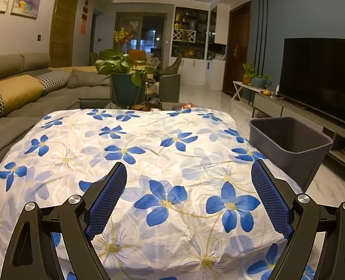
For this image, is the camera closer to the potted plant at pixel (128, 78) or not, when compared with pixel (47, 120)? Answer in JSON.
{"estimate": false}

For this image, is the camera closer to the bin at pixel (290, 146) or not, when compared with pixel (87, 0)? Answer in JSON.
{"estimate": true}

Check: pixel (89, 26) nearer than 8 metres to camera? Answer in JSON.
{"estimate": true}

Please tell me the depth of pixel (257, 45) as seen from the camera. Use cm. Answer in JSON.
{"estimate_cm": 270.9}

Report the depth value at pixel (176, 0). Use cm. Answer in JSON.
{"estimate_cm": 391.8}

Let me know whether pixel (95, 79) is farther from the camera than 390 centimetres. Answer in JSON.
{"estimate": false}

